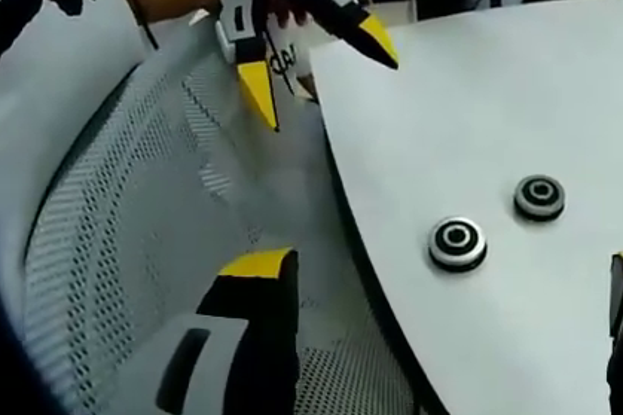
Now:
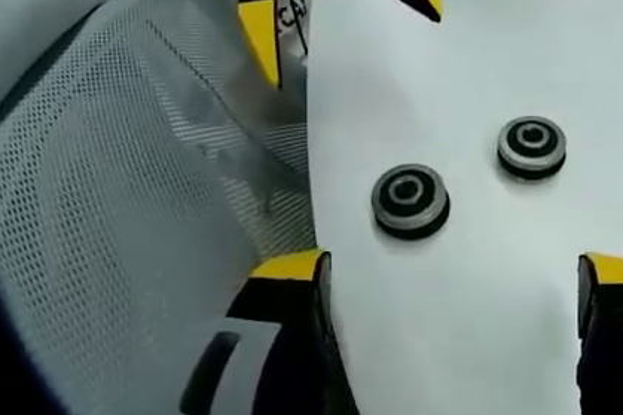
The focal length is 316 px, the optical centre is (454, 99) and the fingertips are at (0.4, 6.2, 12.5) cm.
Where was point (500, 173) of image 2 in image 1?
[517, 217]
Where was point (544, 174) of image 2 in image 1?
[551, 217]
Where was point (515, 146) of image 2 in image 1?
[529, 198]
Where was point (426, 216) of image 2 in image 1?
[473, 255]
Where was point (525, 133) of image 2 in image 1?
[536, 188]
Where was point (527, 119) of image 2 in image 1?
[535, 178]
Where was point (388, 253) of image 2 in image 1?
[443, 284]
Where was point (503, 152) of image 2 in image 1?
[520, 203]
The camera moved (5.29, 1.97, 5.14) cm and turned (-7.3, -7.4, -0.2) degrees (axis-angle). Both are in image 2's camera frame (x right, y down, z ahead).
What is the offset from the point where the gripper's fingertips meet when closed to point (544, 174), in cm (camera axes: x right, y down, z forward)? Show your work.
Match in image 1: (551, 217)
Lens distortion: too large to triangulate
Estimated depth ≈ 17.1 cm
Right of the camera ≈ 5.2 cm
Down from the camera ≈ 4.3 cm
From the fingertips = (right, down, depth) - fingertips = (5.2, 4.3, 17.1) - (0.4, 6.2, 12.5) = (4.8, -1.9, 4.6) cm
Between the fingers? no
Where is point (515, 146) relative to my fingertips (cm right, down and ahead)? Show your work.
Match in image 1: (529, 198)
Lens distortion: too large to triangulate
Estimated depth ≈ 18.0 cm
Right of the camera = (x - centre x) · depth / focal length = (515 - 454) · 18.0 / 316 = 3.5 cm
Down from the camera = (y - centre y) · depth / focal length = (146 - 99) · 18.0 / 316 = 2.7 cm
From the fingertips = (right, down, depth) - fingertips = (3.5, 2.7, 18.0) - (0.4, 6.2, 12.5) = (3.1, -3.5, 5.5) cm
Between the fingers? no
